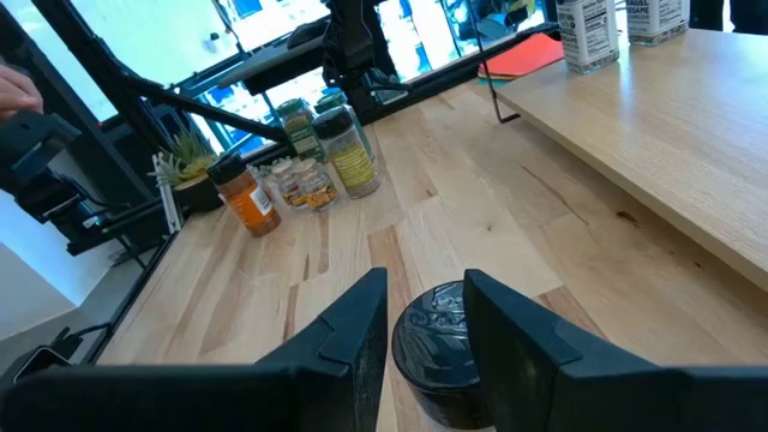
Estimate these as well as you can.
Q: what move, relative to the hand itself, reaches the black-lidded jar at <438, 348>
Answer in centimetres. Digits only. Count right and up and forward as positive.
A: (0.4, -2.4, 0.2)
